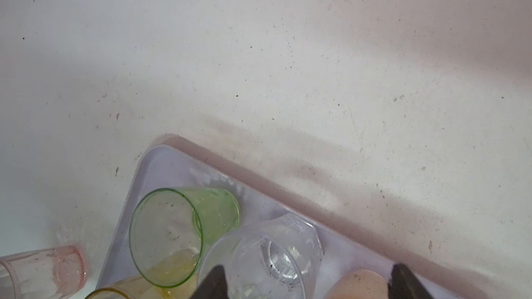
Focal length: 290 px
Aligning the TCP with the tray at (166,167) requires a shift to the left.
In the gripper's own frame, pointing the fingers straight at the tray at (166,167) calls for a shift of 16.4 cm left and 11.1 cm down.
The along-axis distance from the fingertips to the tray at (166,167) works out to 21.1 cm.
